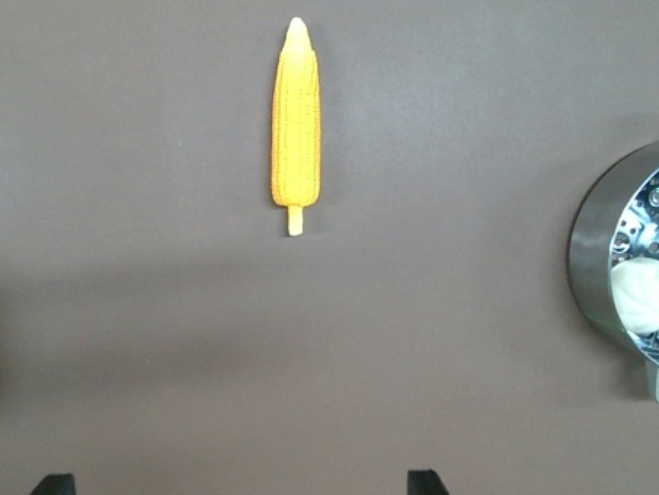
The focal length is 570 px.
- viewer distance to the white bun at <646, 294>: 23 in.
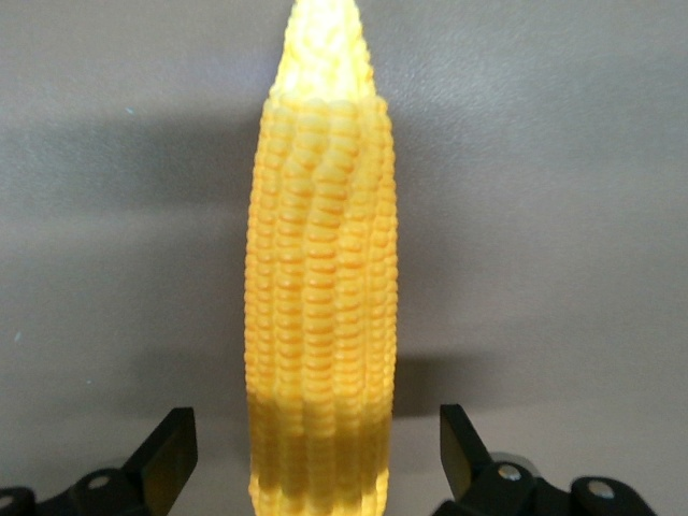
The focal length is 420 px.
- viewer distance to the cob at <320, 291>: 5 in.
